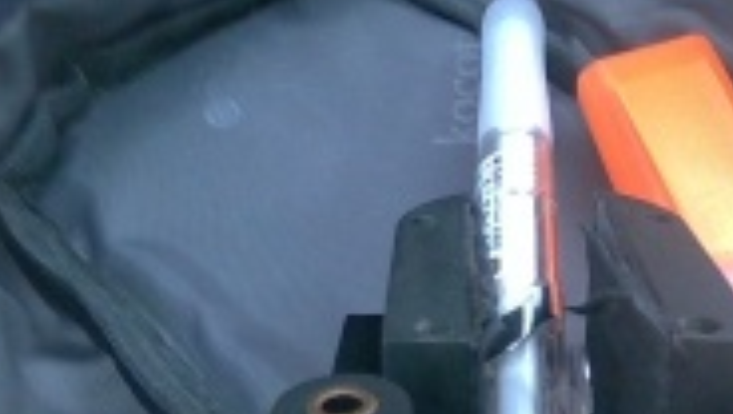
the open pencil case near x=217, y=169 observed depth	16.0 cm
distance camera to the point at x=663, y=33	15.8 cm
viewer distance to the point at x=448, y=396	7.5 cm
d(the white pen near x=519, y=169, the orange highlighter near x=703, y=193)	3.5 cm
